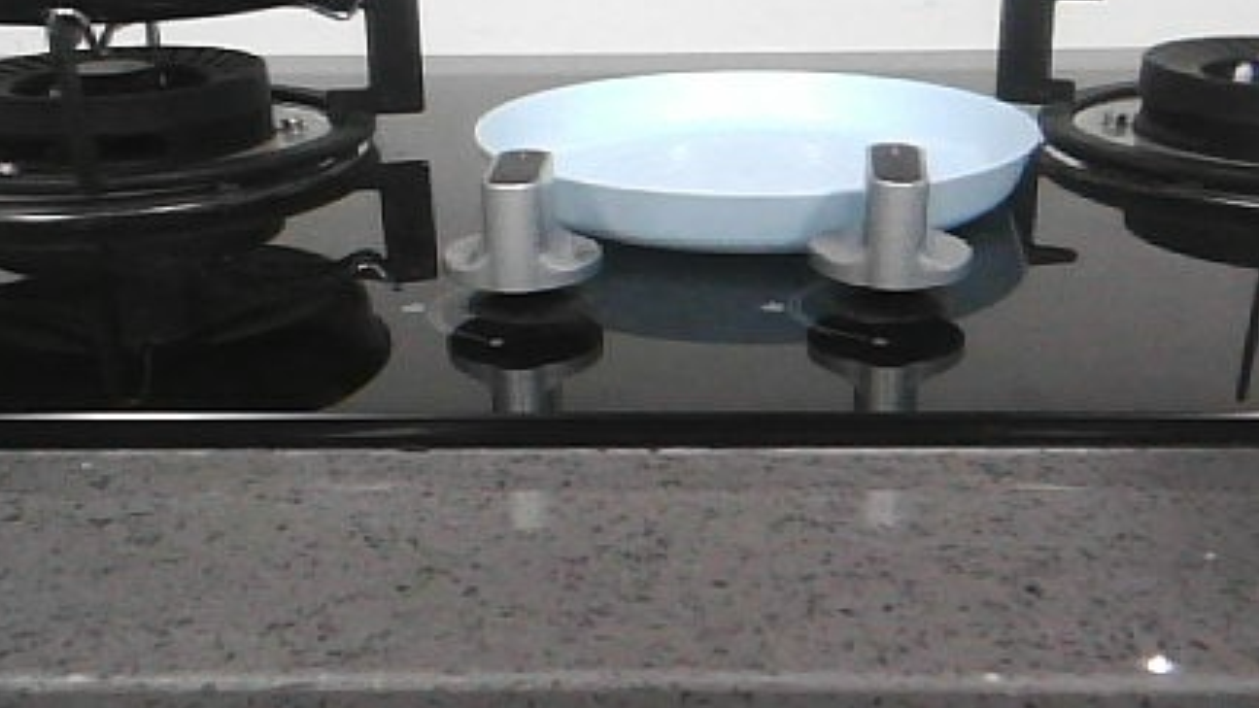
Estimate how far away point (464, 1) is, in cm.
78.1
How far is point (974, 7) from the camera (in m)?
0.77
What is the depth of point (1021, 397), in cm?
85.3
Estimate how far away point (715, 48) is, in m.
0.78
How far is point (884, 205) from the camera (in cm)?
34.3
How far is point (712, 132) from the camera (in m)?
0.56
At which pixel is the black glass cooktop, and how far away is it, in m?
(1079, 319), 0.835 m
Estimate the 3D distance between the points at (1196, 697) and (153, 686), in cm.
17.1
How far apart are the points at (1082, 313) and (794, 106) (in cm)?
34.5
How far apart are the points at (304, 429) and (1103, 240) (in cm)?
61.1
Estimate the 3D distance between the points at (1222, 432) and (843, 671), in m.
0.13
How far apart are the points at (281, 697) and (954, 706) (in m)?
0.11
